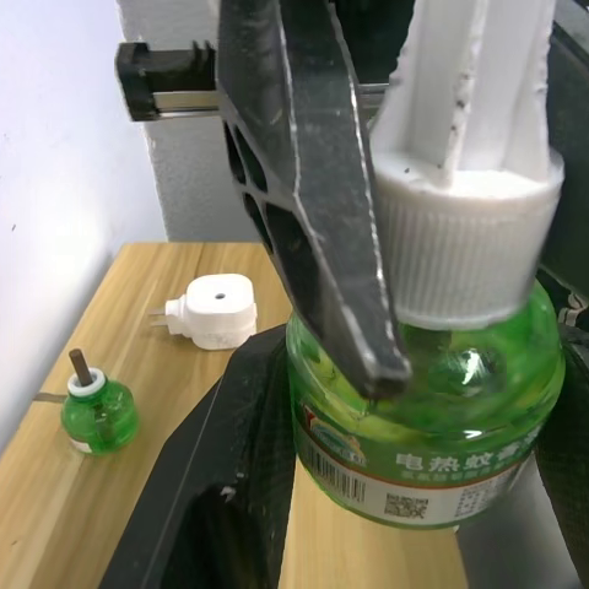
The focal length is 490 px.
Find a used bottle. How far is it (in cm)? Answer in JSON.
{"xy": [98, 412], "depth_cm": 32.0}
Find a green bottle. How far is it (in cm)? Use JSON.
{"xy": [425, 423], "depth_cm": 6.4}
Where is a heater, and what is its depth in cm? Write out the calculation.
Pixel: (217, 312)
Opposite edges: (202, 276), (202, 349)
Size in pixels = 349 - 276 = 73 px
Real size ≈ 6.2 cm
Depth = focal length × real size / size in pixels = 490 × 6.2 / 73 = 41.6 cm
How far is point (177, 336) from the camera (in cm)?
41.3
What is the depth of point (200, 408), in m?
0.07
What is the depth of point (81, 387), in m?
0.32
